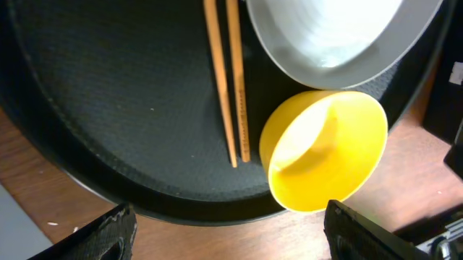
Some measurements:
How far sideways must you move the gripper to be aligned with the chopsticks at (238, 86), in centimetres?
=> 0.6 centimetres to the right.
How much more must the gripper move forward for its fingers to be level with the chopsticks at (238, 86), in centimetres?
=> 12.1 centimetres.
